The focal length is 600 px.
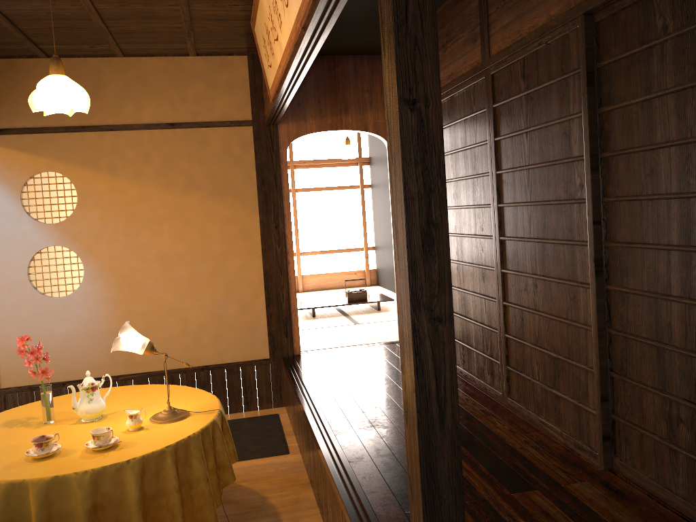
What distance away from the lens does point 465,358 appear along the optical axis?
4.23 metres

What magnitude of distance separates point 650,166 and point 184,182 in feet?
12.2

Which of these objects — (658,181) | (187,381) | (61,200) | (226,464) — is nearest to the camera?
(658,181)

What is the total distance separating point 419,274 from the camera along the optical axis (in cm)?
139

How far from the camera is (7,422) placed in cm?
311

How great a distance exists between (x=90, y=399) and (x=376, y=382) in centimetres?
197

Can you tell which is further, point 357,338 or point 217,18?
point 357,338

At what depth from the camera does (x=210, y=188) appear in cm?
507

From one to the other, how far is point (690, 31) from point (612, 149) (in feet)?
1.89

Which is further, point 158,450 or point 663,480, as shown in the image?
point 158,450

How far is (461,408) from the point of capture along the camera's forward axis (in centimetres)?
363

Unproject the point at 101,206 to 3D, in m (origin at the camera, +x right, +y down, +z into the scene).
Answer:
(-2.00, -0.30, 4.90)

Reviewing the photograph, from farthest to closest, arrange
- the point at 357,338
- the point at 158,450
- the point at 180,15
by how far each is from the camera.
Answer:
the point at 357,338 > the point at 180,15 > the point at 158,450

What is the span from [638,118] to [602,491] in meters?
1.53

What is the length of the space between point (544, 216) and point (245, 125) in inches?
114

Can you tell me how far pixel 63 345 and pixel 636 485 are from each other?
424 centimetres

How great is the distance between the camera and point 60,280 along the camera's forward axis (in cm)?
708

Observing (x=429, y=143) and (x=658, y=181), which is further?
(x=658, y=181)

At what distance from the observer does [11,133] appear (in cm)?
474

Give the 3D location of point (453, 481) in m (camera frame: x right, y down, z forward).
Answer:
(0.25, 0.56, 1.42)

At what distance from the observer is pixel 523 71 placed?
315 cm

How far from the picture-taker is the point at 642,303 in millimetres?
2440

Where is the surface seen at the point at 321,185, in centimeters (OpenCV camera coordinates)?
(-62, -134, 1384)
